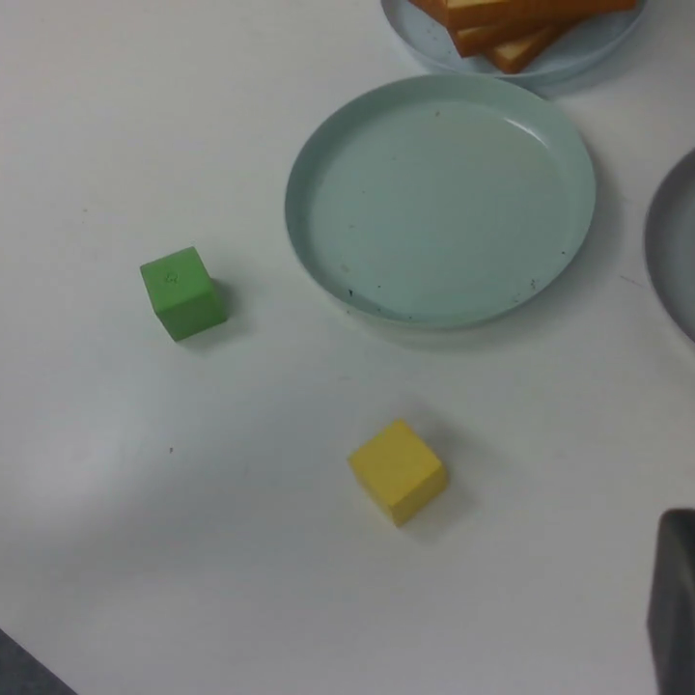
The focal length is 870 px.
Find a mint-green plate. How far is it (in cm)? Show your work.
Pixel: (442, 184)
Endpoints: (286, 201), (594, 201)
Span in pixels = 594 - 286 = 308 px
Real span: about 18.7 cm
Distance from the camera = focal length * real span / span in pixels = 870 * 18.7 / 308 = 52.8 cm
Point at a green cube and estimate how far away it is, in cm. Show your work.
Pixel: (189, 310)
Endpoints: (166, 256), (198, 331)
Span in pixels = sqrt((198 - 166)^2 + (331 - 256)^2) = 82 px
Real span: about 4.8 cm
Distance from the camera = focal length * real span / span in pixels = 870 * 4.8 / 82 = 50.9 cm
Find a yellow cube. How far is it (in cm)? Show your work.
Pixel: (395, 464)
Endpoints: (372, 439), (426, 502)
Span in pixels = sqrt((426 - 372)^2 + (502 - 439)^2) = 83 px
Real span: about 4.4 cm
Distance from the camera = focal length * real span / span in pixels = 870 * 4.4 / 83 = 46.1 cm
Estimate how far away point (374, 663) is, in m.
0.429
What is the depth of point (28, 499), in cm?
49.6
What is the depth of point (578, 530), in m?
0.446
